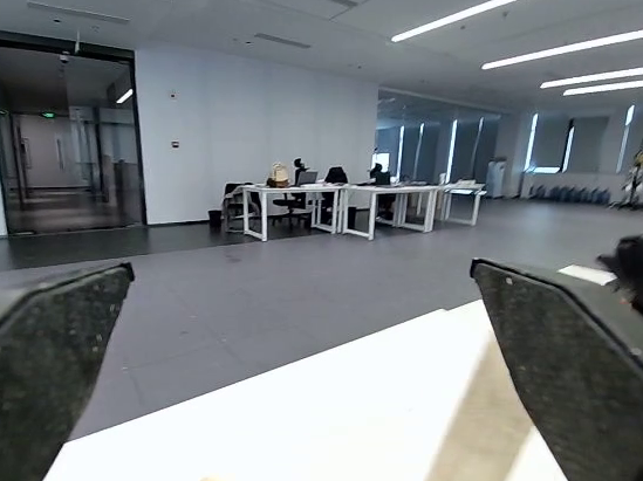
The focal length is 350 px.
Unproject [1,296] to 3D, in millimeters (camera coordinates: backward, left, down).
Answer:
(-70, 63, 11)

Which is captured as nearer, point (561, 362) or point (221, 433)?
point (561, 362)

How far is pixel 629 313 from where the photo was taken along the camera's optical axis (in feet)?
0.210

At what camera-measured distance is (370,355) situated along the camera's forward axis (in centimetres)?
57.0

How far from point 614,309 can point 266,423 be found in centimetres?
42.1

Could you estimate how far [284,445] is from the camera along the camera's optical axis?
38.0 centimetres

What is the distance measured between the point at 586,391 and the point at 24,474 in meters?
0.109

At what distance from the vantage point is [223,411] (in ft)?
1.418

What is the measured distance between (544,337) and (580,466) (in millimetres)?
24

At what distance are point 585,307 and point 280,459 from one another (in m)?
0.378

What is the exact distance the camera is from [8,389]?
0.065 m

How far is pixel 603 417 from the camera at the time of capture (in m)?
0.061

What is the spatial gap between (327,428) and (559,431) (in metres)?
0.386

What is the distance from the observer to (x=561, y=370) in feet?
0.224

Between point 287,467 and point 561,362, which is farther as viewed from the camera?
point 287,467

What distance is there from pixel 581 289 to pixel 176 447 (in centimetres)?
42.5

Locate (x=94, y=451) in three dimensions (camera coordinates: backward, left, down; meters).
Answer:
(-0.366, 0.241, 0.224)

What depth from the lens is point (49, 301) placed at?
7.3cm

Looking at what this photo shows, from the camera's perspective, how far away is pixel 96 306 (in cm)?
8.7

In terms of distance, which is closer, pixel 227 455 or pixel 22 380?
pixel 22 380

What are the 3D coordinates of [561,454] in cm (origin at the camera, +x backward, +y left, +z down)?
(-6.9, -4.8, 4.3)
